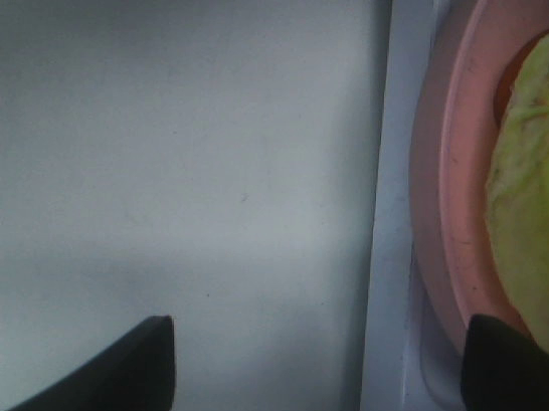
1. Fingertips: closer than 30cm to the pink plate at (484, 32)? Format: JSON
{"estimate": true}
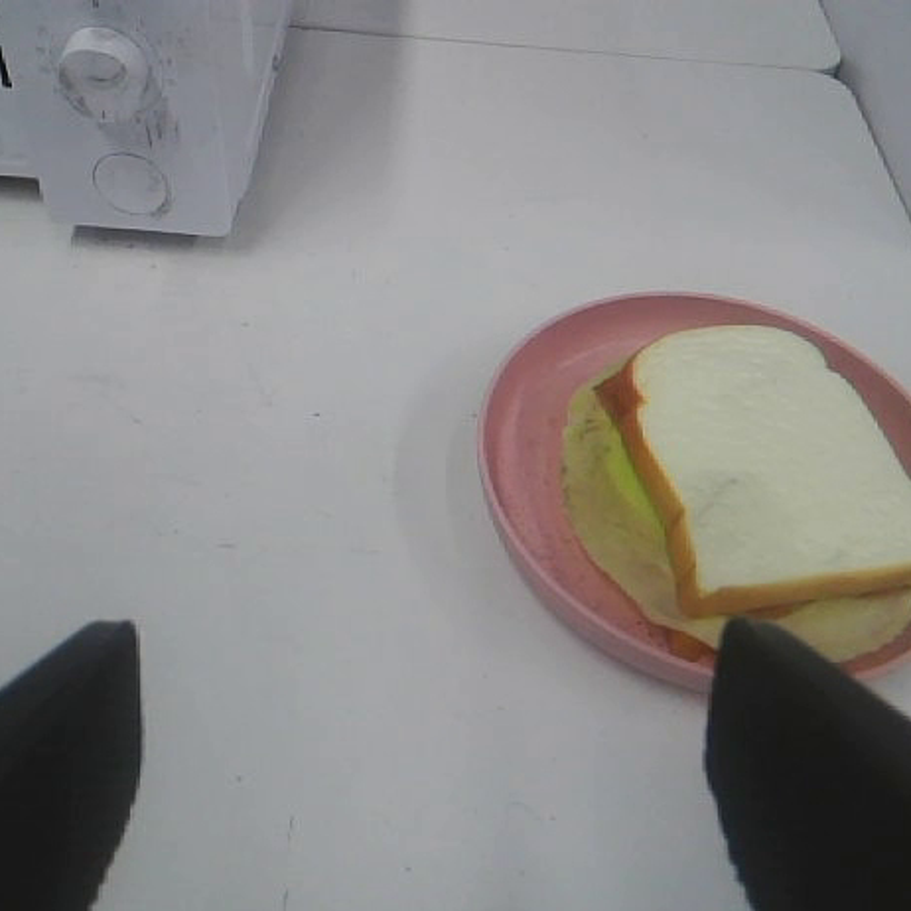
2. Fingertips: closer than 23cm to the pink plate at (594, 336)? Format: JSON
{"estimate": false}
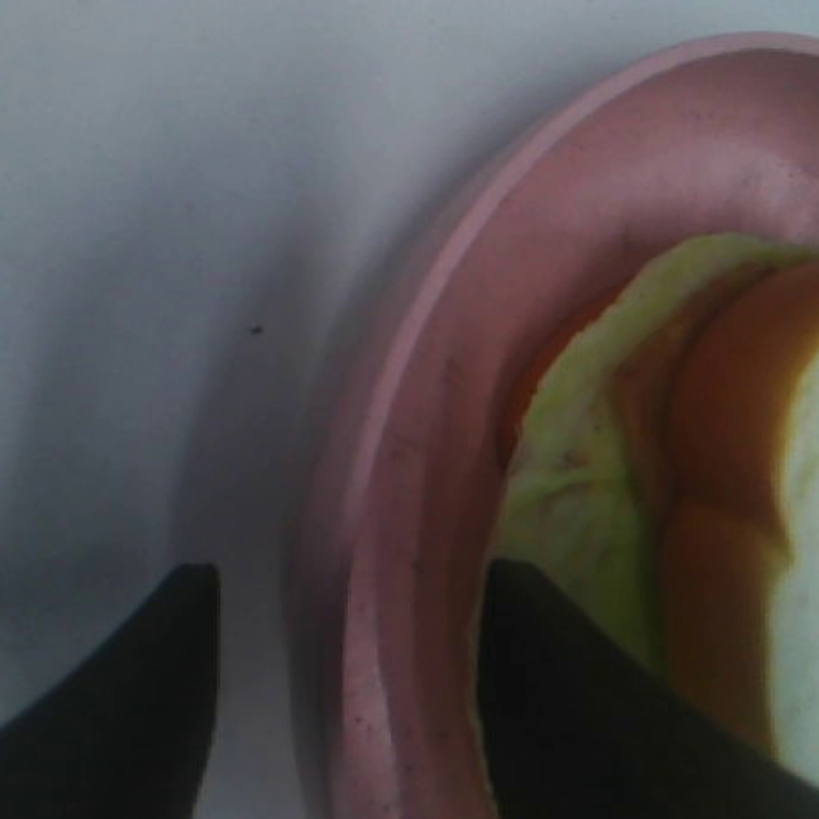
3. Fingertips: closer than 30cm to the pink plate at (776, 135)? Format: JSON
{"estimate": true}
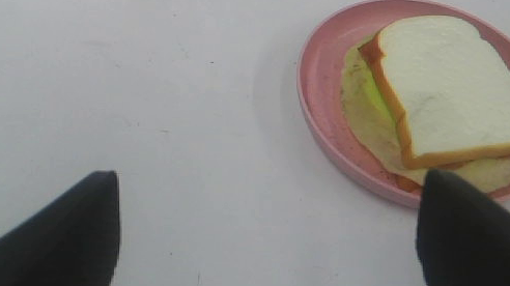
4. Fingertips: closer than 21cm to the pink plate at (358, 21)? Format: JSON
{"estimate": false}
